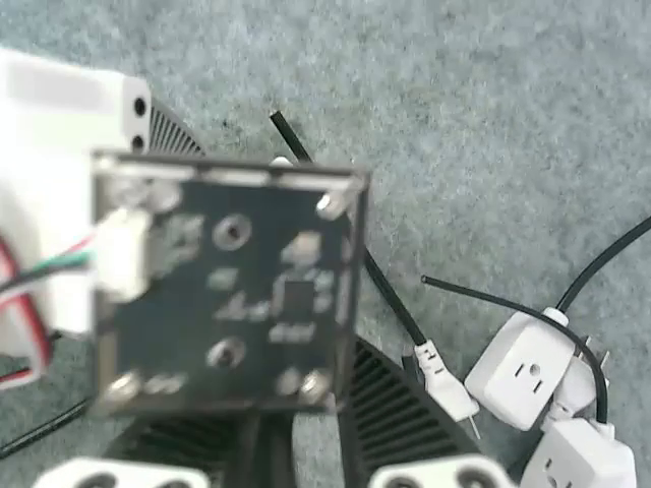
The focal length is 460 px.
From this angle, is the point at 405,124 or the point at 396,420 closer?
the point at 396,420

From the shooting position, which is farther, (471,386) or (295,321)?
(471,386)

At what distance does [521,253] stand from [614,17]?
0.13 metres

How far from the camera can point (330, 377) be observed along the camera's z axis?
81 mm

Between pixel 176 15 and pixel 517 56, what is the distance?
6.57 inches

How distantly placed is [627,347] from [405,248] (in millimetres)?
131

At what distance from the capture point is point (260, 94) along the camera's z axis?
218 millimetres

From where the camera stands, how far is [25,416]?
0.21m

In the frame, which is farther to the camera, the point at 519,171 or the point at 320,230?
the point at 519,171

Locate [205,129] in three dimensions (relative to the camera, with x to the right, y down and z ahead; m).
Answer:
(-0.061, -0.054, 0.215)

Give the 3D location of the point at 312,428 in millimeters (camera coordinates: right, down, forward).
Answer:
(-11, 90, 225)

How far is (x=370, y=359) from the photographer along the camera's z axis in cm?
10.5

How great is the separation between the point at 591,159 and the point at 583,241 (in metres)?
0.04

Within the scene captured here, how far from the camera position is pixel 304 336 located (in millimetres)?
78

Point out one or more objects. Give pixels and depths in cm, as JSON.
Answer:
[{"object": "small white two-prong plug", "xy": [445, 378], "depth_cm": 22.0}]

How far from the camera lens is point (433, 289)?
231 mm

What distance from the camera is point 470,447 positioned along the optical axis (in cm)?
8.0

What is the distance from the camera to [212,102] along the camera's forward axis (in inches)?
8.50
